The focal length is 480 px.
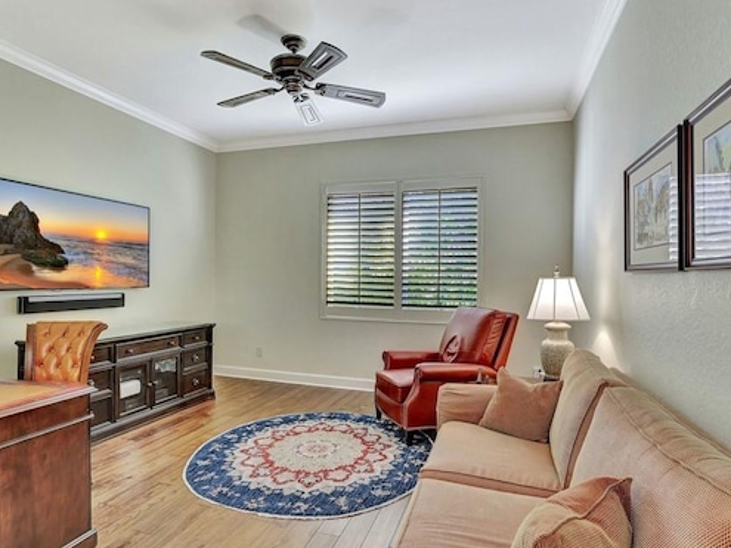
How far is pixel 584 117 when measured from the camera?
3.84 meters

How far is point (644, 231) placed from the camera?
7.06 feet

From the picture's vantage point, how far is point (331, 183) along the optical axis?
5302 millimetres

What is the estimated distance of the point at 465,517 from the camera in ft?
5.29

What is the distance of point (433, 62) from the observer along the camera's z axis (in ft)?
11.7

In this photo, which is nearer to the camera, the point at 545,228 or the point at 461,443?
the point at 461,443

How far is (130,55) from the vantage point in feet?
11.6

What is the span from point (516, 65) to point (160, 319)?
4.05 m

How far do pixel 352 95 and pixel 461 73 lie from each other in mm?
1096

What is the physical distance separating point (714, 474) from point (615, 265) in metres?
1.96

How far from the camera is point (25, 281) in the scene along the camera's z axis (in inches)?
142

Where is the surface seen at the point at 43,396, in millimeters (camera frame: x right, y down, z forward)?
(-1373, 524, 2071)

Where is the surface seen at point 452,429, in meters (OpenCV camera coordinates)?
(0.45, 0.80, 2.44)

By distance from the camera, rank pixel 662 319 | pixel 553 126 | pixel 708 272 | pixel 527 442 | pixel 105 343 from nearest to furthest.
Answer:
pixel 708 272 → pixel 662 319 → pixel 527 442 → pixel 105 343 → pixel 553 126

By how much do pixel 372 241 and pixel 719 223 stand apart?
151 inches

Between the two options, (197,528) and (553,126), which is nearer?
(197,528)

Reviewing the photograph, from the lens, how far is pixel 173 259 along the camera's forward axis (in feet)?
16.8

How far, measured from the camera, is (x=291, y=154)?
5.48 metres

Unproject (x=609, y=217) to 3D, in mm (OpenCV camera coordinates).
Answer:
(1503, -345, 2919)

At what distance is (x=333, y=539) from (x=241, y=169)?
4.45m

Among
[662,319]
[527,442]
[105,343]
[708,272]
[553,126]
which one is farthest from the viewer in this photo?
[553,126]

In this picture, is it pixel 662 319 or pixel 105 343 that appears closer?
pixel 662 319

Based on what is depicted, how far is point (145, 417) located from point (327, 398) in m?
1.64
